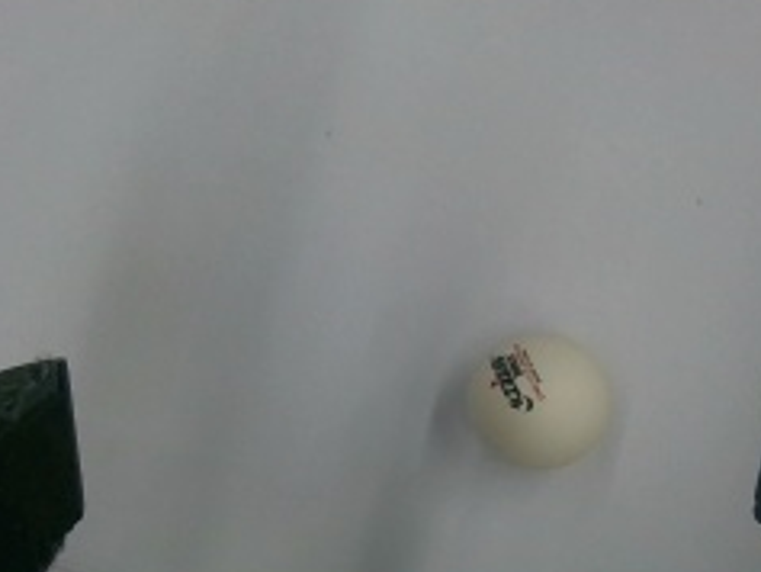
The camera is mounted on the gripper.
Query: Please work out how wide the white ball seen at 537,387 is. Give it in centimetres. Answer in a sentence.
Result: To grasp the white ball seen at 537,387, the gripper must open about 3.7 cm.
